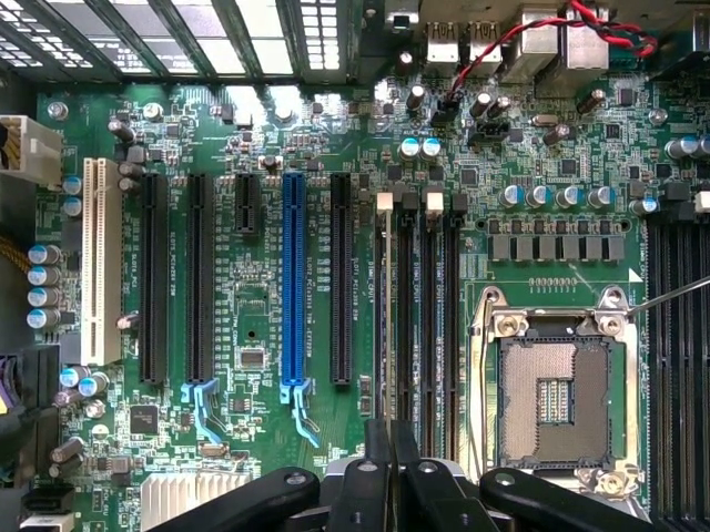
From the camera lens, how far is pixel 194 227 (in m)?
0.189

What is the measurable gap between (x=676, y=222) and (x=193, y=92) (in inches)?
8.58

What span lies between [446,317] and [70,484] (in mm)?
181

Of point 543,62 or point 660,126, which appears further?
point 660,126

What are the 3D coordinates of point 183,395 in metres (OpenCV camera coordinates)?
(-0.071, 0.051, 0.180)

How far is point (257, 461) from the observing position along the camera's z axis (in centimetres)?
19.3

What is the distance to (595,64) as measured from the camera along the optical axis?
169mm

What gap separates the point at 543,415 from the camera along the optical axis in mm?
195

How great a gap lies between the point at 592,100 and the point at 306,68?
125 mm

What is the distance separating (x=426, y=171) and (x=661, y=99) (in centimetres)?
11.5

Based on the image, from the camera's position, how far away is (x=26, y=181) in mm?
189

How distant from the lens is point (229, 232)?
195 mm

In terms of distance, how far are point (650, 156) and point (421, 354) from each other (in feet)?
0.458

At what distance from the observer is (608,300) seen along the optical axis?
0.197 metres

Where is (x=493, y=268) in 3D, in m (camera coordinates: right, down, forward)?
(0.063, -0.001, 0.197)

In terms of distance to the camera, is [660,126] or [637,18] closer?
[637,18]

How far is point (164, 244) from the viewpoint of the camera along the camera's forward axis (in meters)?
0.192

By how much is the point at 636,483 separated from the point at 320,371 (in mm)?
150

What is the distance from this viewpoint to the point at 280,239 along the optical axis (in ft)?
0.641

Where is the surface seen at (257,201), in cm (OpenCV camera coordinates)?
(-4.3, -3.1, 19.3)
